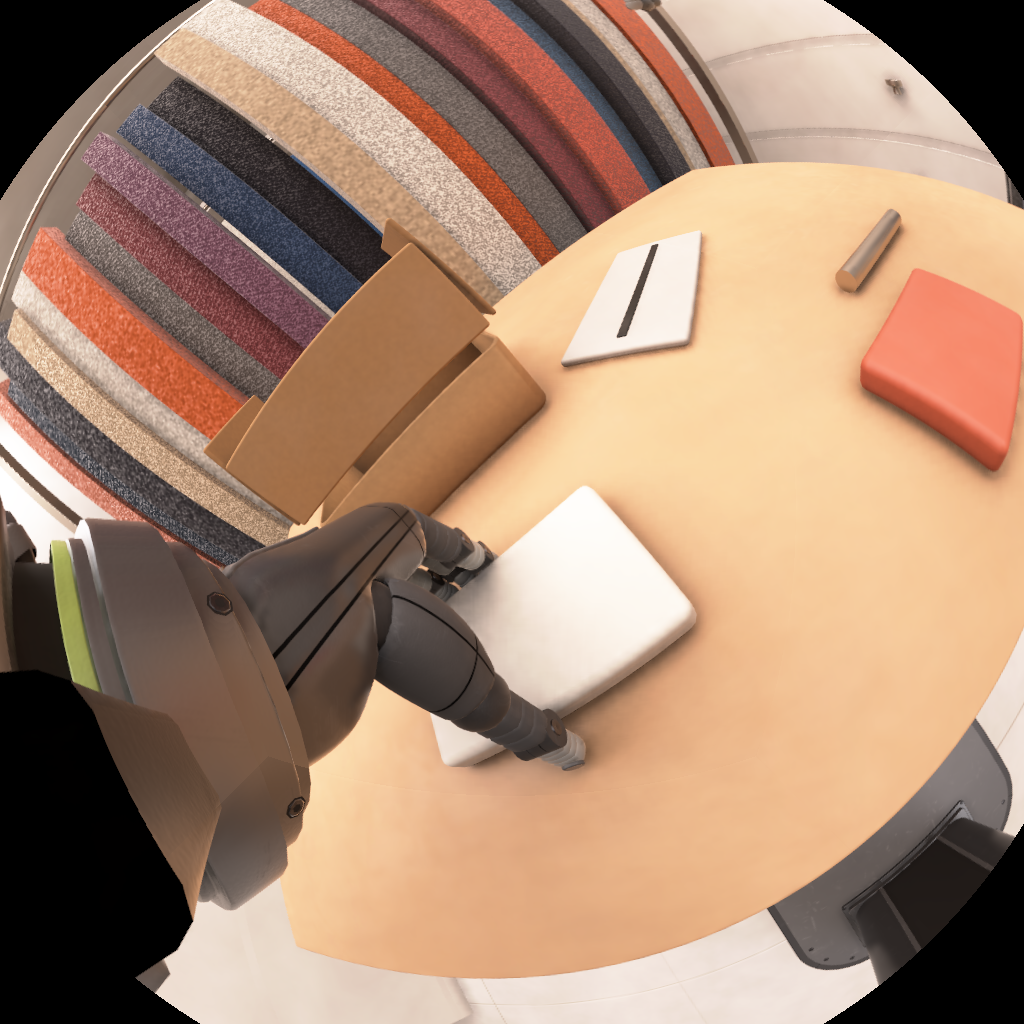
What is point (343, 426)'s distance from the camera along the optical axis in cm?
19.7

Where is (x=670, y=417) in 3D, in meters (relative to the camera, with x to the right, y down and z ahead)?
(0.082, -0.049, 0.170)

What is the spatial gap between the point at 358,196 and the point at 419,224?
0.110 m

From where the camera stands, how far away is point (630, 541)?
130 mm

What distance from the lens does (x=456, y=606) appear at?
0.555 ft

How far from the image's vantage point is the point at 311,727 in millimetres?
45

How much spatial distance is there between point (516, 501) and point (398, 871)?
8.89 inches

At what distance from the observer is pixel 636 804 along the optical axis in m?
0.090

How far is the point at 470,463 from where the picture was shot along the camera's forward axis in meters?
0.246

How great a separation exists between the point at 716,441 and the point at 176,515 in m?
0.905

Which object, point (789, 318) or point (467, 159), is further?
point (467, 159)

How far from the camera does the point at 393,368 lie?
189mm

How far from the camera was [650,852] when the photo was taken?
0.076 m

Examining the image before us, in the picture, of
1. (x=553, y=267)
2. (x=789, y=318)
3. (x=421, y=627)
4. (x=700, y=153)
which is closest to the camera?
(x=421, y=627)

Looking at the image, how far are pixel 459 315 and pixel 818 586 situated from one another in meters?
0.215

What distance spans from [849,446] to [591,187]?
0.697 meters

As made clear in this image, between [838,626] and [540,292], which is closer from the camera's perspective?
[838,626]

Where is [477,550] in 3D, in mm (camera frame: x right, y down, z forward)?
(-15, 17, 159)

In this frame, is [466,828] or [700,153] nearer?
[466,828]

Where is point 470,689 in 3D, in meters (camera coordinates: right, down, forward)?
(-0.010, 0.042, 0.078)

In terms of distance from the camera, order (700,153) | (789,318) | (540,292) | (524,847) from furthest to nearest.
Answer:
(700,153) > (540,292) > (789,318) > (524,847)

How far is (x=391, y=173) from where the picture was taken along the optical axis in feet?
1.165

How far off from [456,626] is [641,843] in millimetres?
102
